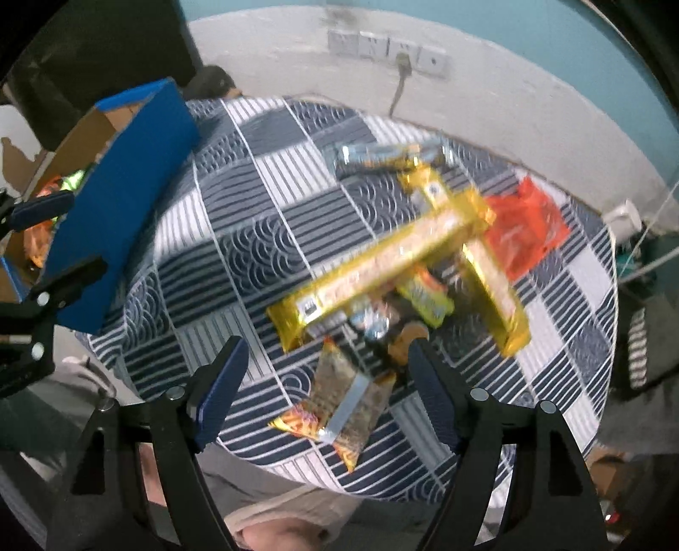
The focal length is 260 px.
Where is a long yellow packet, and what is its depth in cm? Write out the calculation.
Pixel: (314, 308)
Endpoints: (368, 249), (393, 288)
Size in pixels = √((393 − 368)² + (288 − 249)²) = 46 px
Physical size ≈ 3.8 cm
Distance = focal length × physical size / size in pixels = 260 × 3.8 / 46 = 21.5 cm
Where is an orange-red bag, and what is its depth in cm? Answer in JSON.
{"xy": [529, 226], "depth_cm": 22.5}
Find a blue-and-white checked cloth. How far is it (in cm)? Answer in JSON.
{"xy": [253, 217], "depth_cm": 25.9}
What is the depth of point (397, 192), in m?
0.27
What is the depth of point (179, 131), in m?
0.26
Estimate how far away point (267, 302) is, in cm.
23.8
